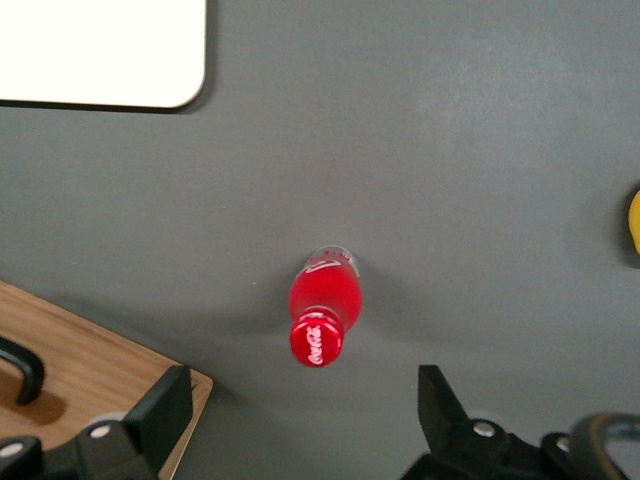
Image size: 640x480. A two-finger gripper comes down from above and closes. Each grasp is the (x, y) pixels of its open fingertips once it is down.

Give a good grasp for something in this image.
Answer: [[278, 319], [360, 326]]

